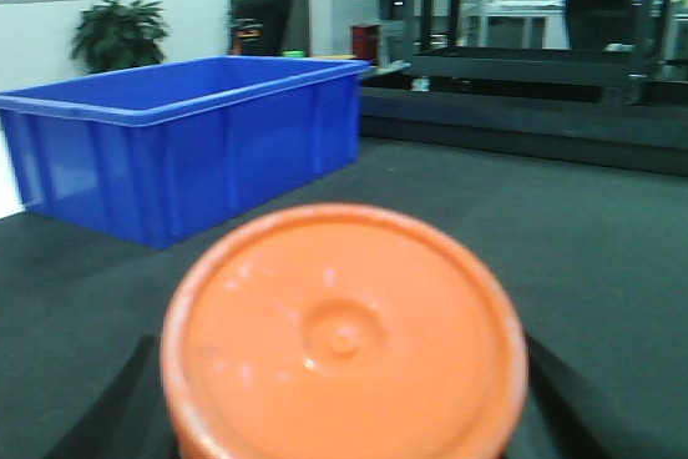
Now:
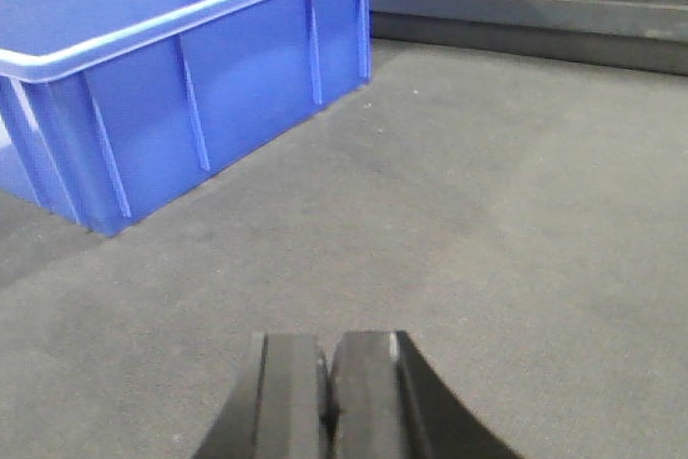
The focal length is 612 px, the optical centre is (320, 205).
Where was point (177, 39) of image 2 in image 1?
[225, 110]
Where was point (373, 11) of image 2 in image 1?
[360, 114]
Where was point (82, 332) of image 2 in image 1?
[149, 300]
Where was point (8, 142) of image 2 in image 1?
[90, 179]
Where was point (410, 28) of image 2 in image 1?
[388, 127]
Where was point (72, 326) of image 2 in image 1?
[141, 297]
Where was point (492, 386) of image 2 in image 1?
hidden
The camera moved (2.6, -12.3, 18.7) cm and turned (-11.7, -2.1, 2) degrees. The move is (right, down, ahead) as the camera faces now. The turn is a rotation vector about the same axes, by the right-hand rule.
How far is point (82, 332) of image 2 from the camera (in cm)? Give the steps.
Match in image 1: (149, 300)
Lens distortion: small
Corrected for the turn = (149, 300) rotated by (11.7, 2.1, -2) degrees = (176, 179)
Parallax in y = 179 - 332 = -153 px
Pixels from centre = 179 - 205 = -26 px
Depth = (focal length * move down - pixels from centre * move ahead) / parallax = (612 * (-12.3) - (-26) * 18.7) / (-153) = (-7527.6 - (-486.2)) / (-153) = -7041.4 / (-153) = 46.0 cm
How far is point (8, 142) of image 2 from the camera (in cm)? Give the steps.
Match in image 1: (90, 179)
Lens distortion: small
Corrected for the turn = (90, 179) rotated by (11.7, 2.1, -2) degrees = (106, 60)
Parallax in x = 106 - 8 = 98 px
Pixels from centre = 106 - 320 = -214 px
Depth = (focal length * move right - pixels from centre * move ahead) / parallax = (612 * 2.6 - (-214) * 18.7) / 98 = (1591.2 - (-4001.8)) / 98 = 5593 / 98 = 57.1 cm
